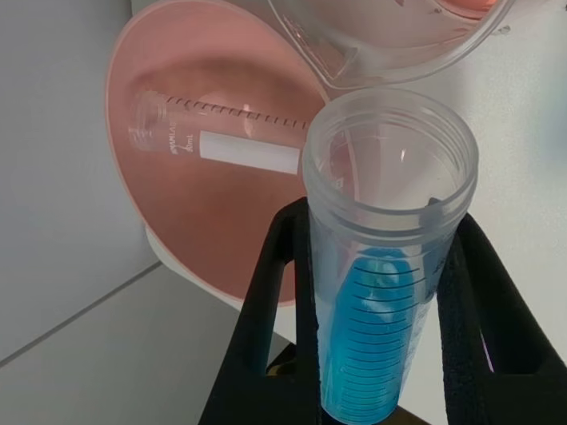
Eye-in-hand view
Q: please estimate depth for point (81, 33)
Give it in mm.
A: 319 mm
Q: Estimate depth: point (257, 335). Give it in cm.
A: 8.9 cm
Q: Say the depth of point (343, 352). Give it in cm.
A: 12.7 cm
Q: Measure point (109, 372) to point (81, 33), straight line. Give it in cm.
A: 29.6 cm
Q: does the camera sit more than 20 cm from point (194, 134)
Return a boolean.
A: true
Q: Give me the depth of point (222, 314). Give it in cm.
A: 61.9 cm
